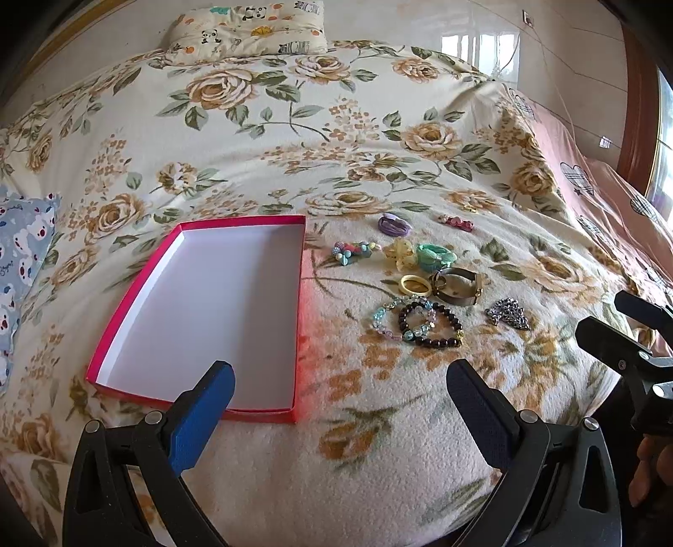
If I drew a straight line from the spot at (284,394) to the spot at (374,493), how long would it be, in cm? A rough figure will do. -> 11 cm
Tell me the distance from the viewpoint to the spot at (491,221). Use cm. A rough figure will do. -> 41 cm
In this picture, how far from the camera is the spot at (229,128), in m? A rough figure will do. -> 0.49 m
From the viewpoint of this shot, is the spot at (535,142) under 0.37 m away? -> No
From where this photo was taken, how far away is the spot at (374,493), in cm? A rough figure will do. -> 13 cm
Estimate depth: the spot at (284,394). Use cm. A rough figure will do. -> 20 cm
